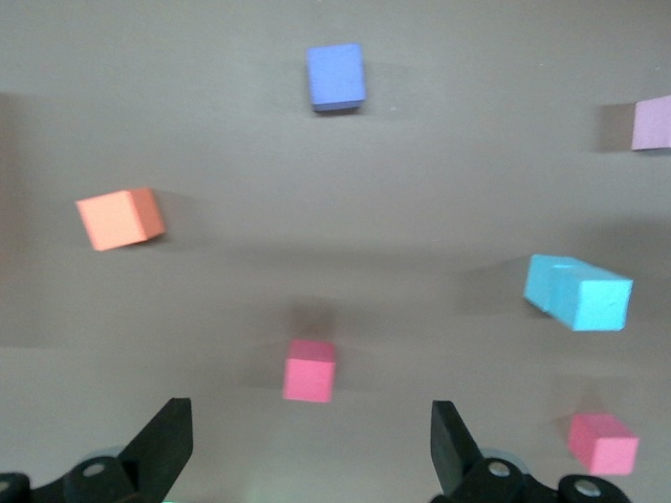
the spot at pixel (137, 45) camera depth:
480 mm
straight-line distance the spot at pixel (137, 45) to the spot at pixel (115, 41):
26 mm
range to the spot at pixel (181, 286):
552 mm
camera-to-spot at pixel (284, 250) distance:
546 mm
